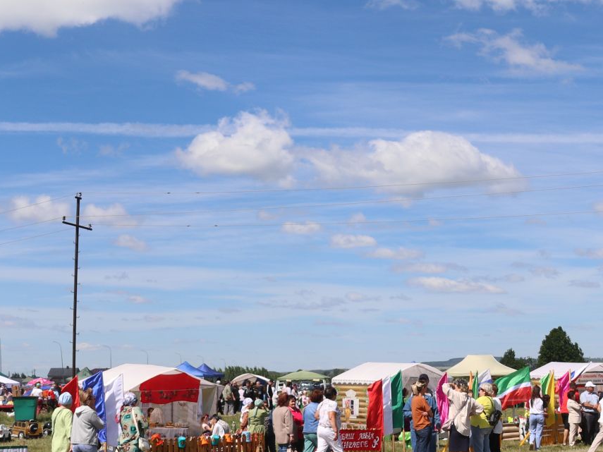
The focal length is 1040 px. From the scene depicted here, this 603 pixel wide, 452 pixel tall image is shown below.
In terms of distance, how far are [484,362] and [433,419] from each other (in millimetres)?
27923

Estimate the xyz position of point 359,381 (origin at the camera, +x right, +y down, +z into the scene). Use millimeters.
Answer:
(1616, 4359, 28865)

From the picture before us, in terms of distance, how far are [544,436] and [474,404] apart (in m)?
11.6

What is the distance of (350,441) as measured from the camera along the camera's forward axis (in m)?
23.7

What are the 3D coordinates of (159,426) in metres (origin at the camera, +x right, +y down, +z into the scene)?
(-3.50, 4.95, 25.29)

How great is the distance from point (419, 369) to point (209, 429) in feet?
24.0

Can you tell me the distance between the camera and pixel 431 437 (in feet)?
54.3

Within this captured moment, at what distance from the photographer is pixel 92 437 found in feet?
50.5

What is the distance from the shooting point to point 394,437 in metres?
27.5

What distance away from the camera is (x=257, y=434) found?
23.8 meters

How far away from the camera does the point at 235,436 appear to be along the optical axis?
2344cm

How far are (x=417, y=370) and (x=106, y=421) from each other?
10.2 meters

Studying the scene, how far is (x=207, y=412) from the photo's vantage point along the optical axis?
28.4 meters

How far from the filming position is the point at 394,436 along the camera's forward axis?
90.1ft

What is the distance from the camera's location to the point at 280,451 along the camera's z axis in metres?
20.1

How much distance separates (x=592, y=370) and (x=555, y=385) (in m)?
9.29

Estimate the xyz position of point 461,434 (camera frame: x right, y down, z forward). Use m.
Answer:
(2.52, 3.28, 16.24)
